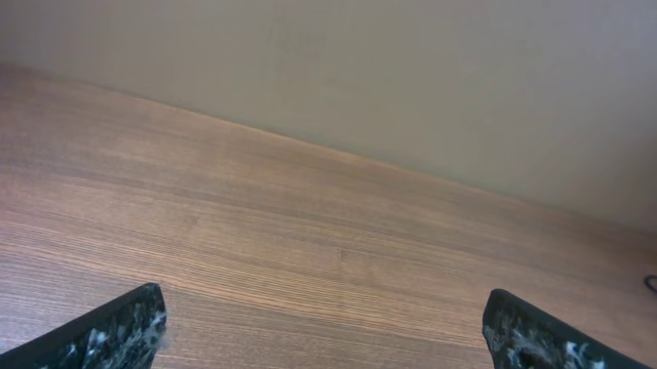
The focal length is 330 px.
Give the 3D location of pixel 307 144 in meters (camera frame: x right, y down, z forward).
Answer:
(-0.040, -0.077, 0.622)

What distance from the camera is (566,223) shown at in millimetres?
662

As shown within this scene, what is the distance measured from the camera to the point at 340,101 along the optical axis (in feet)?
1.996

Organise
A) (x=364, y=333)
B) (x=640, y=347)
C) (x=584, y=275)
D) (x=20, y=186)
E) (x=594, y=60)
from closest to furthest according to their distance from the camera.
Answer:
(x=364, y=333) → (x=20, y=186) → (x=640, y=347) → (x=584, y=275) → (x=594, y=60)

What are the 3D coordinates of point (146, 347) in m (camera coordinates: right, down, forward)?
(-0.047, 0.042, 0.085)

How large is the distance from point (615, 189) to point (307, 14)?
2.399ft

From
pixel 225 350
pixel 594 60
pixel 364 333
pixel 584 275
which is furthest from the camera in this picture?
pixel 594 60

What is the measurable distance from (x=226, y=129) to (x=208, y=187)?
0.187 m

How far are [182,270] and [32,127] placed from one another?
1.020ft

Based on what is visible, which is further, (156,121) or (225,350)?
(156,121)

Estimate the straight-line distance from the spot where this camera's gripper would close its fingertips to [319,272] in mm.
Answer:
264

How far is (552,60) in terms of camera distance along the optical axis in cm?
57.5

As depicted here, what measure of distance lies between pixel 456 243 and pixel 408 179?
0.172m

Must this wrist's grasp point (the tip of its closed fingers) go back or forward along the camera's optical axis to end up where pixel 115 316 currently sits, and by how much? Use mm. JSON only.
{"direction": "back", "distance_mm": 22}

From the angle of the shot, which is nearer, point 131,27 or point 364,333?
point 364,333

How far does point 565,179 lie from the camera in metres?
0.696

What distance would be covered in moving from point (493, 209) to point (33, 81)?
2.652 feet

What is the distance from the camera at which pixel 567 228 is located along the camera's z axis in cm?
64.4

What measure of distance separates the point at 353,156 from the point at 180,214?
355 mm

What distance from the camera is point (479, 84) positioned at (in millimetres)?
596

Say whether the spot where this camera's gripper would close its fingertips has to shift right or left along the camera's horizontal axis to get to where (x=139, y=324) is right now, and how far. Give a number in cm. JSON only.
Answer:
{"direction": "left", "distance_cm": 4.6}

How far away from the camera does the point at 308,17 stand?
1.761 ft

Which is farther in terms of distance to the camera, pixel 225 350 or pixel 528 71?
pixel 528 71

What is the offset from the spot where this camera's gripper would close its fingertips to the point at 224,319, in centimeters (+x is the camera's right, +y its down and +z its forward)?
(-8.6, 7.8, 17.9)

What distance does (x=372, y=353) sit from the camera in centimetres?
28.7

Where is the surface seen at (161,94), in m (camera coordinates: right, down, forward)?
(-0.300, -0.163, 0.592)

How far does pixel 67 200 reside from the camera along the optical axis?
334 millimetres
